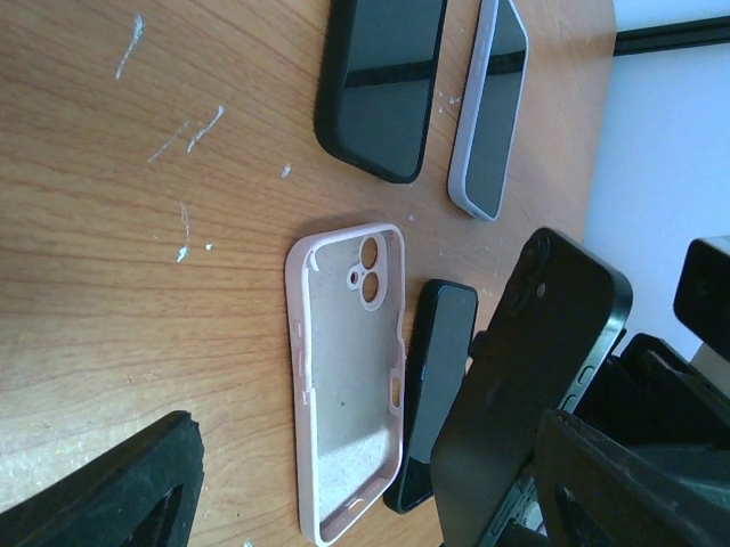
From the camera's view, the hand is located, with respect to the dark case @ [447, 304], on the left.
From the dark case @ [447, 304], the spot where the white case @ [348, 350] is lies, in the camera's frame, 6.2 centimetres to the left, 1.8 centimetres down and 6.7 centimetres back.
